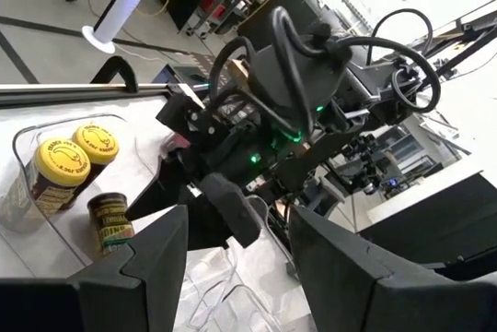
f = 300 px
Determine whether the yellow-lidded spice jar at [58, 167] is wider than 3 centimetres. Yes
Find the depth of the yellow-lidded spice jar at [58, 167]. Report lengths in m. 0.271
